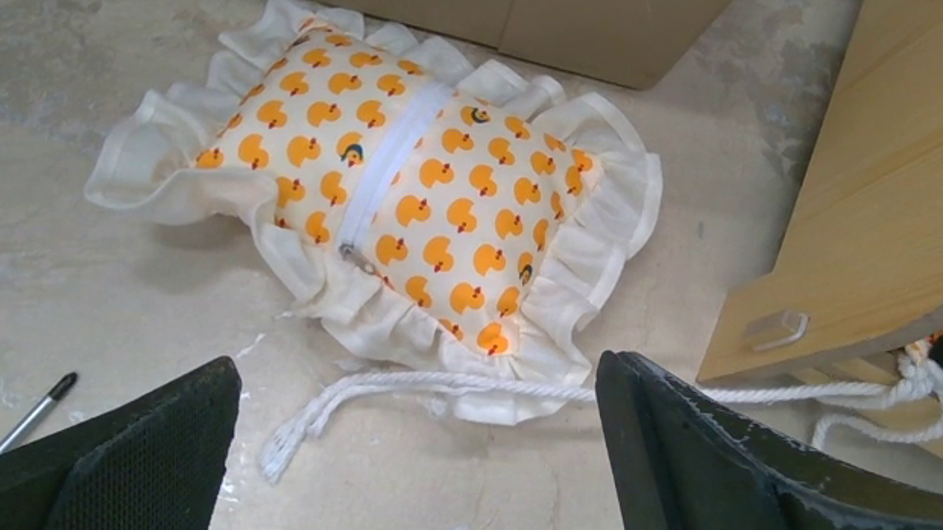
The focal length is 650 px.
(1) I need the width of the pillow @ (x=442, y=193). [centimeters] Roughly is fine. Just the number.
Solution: 26
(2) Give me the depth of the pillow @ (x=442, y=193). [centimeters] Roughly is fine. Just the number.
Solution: 32
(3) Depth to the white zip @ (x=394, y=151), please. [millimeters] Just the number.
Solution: 320
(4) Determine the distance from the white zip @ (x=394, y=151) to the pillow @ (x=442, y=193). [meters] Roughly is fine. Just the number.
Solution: 0.03
